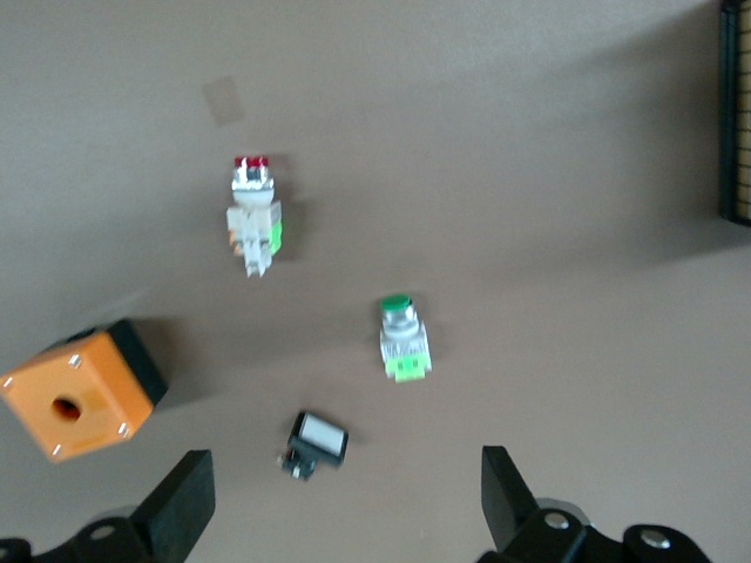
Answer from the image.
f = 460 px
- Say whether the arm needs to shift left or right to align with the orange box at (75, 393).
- Left.
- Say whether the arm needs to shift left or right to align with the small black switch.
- Left.
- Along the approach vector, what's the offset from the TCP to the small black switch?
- 0.215 meters.
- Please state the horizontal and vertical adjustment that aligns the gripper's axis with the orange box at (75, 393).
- Left: 0.211 meters and down: 0.030 meters.
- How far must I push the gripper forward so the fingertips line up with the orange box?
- 0.162 meters.
